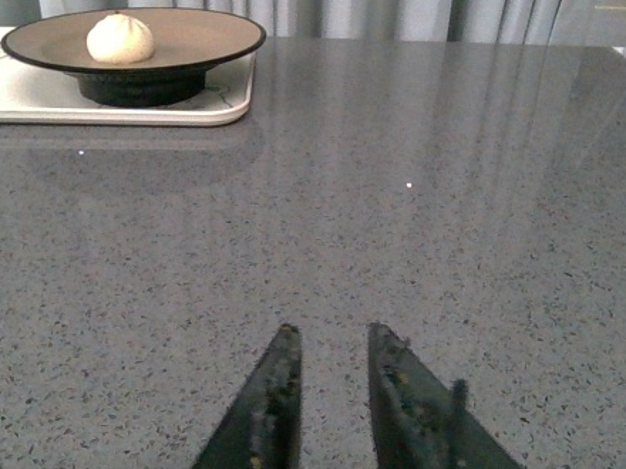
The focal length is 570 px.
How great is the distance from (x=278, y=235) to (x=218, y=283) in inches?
2.10

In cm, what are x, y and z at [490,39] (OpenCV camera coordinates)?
(22.2, -24.6, 71.6)

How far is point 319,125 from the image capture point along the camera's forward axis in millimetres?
455

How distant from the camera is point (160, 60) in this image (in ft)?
1.656

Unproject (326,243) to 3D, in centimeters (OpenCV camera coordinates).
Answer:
(0.7, 0.5, 31.2)

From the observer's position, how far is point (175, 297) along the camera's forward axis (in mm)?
265

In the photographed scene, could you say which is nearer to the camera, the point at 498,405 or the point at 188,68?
the point at 498,405

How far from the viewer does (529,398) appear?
228 millimetres

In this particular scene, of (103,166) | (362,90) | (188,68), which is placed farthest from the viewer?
(362,90)

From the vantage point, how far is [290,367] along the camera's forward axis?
0.278ft

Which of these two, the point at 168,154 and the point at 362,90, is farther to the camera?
the point at 362,90

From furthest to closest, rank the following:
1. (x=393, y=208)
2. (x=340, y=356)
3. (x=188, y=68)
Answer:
(x=188, y=68), (x=393, y=208), (x=340, y=356)

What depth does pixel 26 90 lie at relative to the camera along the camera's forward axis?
48.4 centimetres

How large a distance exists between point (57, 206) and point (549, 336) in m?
0.273

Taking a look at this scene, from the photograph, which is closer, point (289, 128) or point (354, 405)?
point (354, 405)

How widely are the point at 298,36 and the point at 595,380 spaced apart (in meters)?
0.557

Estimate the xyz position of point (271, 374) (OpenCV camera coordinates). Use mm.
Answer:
(-6, 20, 83)

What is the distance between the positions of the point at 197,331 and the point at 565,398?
5.97 inches

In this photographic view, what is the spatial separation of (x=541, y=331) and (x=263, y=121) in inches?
10.79

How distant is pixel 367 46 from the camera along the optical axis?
2.181ft

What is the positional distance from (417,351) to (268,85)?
35.0cm

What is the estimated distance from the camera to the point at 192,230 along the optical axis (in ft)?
1.032

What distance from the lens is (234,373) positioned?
0.749 feet
